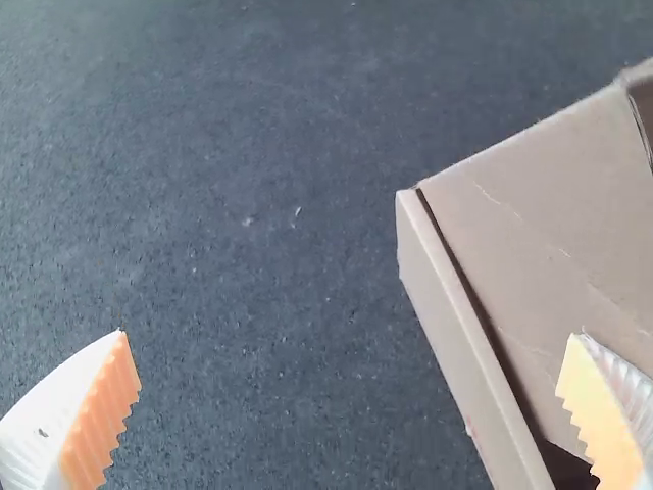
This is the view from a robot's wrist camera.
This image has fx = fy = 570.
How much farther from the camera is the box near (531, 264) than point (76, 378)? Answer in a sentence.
I'd say 1.9 inches.

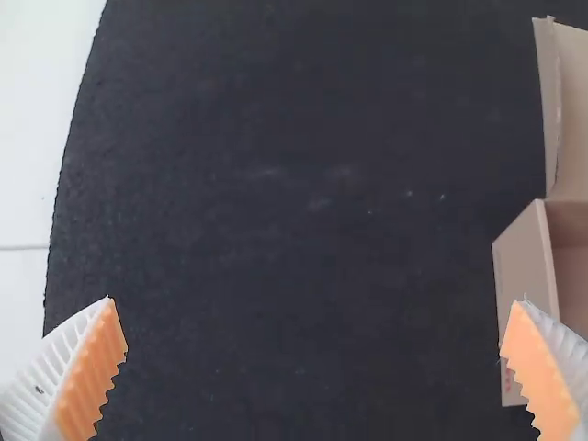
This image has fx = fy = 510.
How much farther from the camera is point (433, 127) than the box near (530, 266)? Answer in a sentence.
I'd say 4.1 inches.

